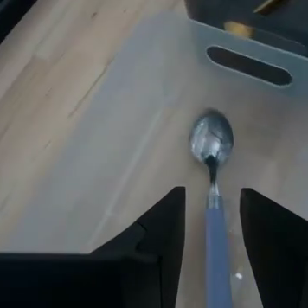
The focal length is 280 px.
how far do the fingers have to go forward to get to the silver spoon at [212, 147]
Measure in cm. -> Something like 11.2 cm.
